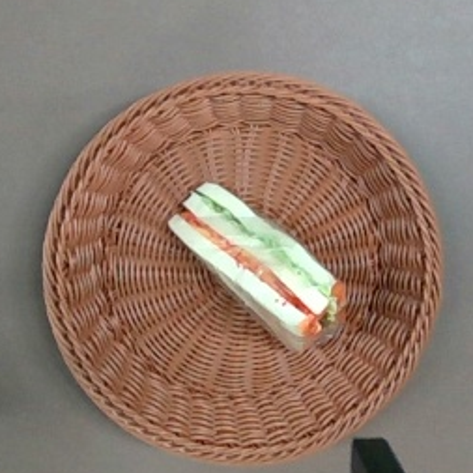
**Question:** Does the basket located at (126,313) come before or after the image centre in a left-to-right scan?
**Answer:** Before.

**Question:** Would lifting the basket located at (126,313) straight up in the picture leave it on the left side of the image?
**Answer:** Yes.

